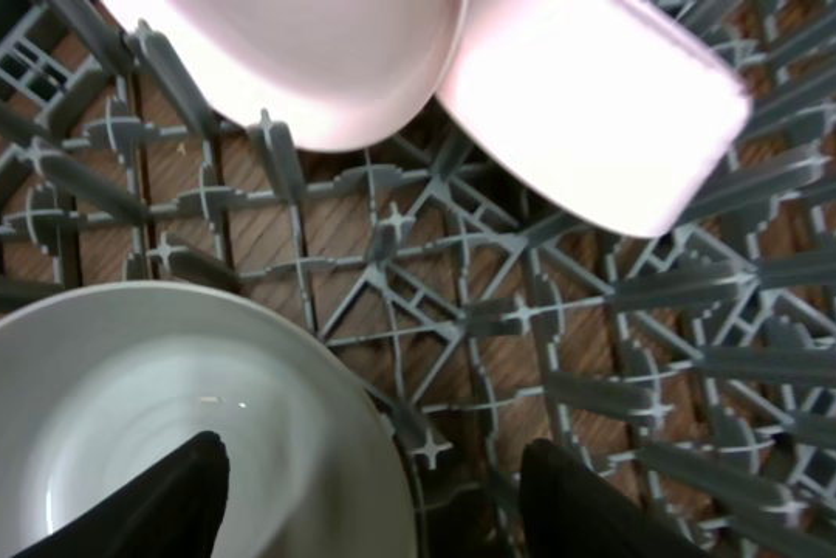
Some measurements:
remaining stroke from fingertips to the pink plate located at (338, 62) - 4.9 in
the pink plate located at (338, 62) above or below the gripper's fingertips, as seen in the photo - above
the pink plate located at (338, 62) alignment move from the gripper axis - 0.5 in to the left, 2.5 in up
